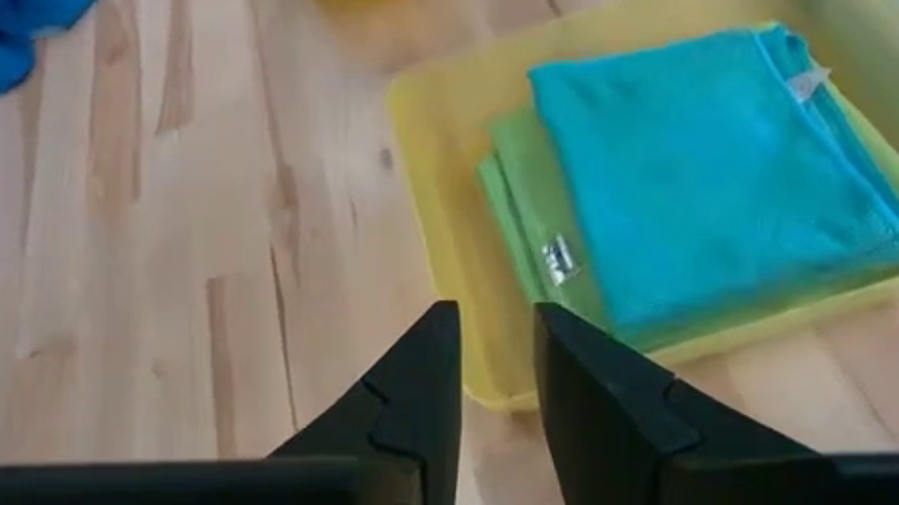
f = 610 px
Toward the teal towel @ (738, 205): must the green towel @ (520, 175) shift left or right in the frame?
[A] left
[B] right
[B]
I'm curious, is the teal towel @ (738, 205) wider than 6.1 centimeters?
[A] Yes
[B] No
[A]
